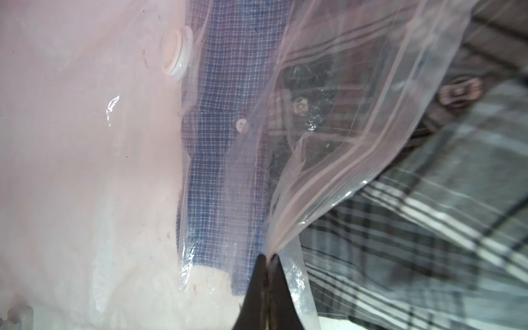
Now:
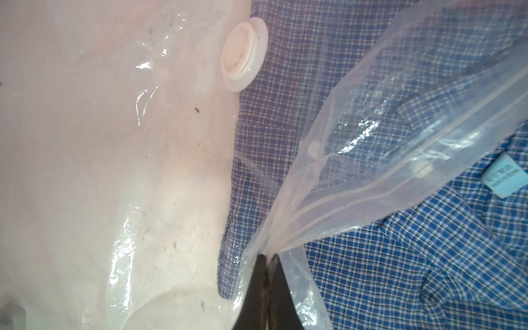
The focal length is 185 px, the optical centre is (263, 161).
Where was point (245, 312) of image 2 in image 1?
on the gripper
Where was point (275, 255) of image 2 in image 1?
on the gripper
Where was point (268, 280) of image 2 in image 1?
on the gripper
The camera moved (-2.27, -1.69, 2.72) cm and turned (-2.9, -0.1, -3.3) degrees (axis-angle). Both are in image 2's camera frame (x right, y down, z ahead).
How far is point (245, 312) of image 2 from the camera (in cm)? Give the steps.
Match in image 1: it moves with the camera, so can't triangulate
Estimated depth ≈ 6.1 cm
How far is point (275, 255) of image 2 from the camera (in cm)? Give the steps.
Match in image 1: it moves with the camera, so can't triangulate
Estimated depth ≈ 8.8 cm
